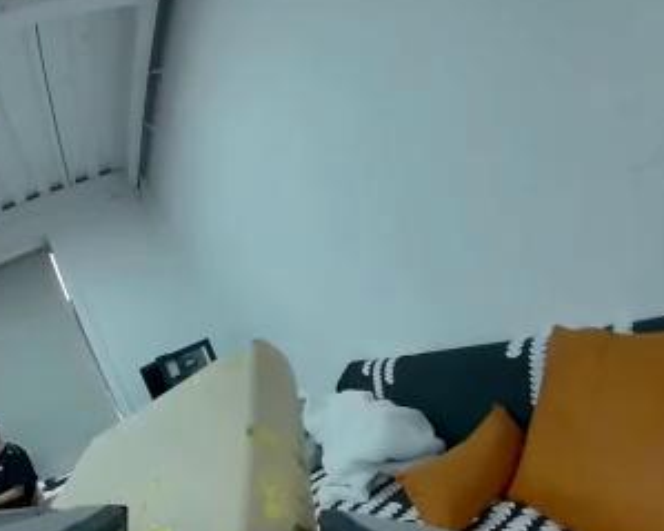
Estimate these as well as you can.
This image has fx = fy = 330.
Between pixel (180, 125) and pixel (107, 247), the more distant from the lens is pixel (107, 247).
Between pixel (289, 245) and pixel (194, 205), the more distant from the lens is pixel (194, 205).
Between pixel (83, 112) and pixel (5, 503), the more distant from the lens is pixel (83, 112).
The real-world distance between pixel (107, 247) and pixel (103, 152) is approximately 0.8 meters.
